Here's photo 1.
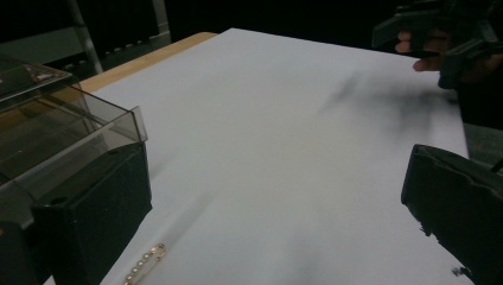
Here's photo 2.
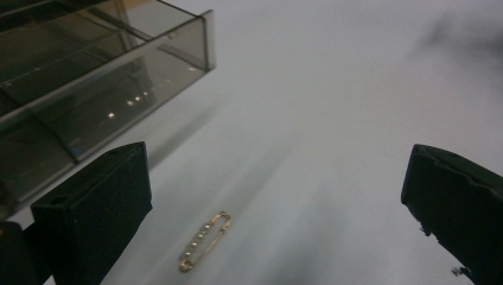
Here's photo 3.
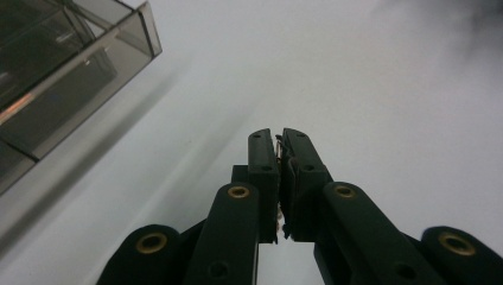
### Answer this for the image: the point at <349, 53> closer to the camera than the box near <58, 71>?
no

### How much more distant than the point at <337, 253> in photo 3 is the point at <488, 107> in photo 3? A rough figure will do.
16 cm

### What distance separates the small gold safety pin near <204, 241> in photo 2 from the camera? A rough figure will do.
14 cm

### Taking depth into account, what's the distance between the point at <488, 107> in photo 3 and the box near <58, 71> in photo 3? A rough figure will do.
31 cm

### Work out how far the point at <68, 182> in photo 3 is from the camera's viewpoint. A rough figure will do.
17 cm

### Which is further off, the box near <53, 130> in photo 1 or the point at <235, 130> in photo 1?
the point at <235, 130> in photo 1

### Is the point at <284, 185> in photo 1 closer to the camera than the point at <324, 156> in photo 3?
no

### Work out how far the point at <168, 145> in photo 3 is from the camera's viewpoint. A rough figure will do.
19 cm

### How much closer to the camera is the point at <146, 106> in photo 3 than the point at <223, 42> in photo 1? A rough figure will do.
38 cm

